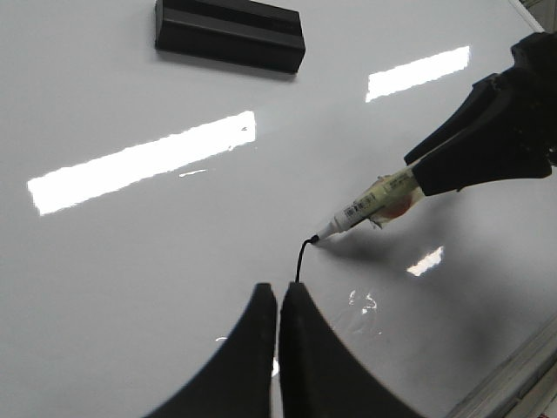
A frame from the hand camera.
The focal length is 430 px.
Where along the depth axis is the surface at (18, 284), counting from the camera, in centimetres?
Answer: 24.1cm.
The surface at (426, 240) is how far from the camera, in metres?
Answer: 0.354m.
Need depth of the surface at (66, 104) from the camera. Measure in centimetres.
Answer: 30.0cm.
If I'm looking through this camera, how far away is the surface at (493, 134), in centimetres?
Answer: 24.8cm.
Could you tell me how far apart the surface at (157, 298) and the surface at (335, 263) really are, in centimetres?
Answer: 12.7cm.
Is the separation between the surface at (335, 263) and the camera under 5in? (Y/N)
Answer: N.
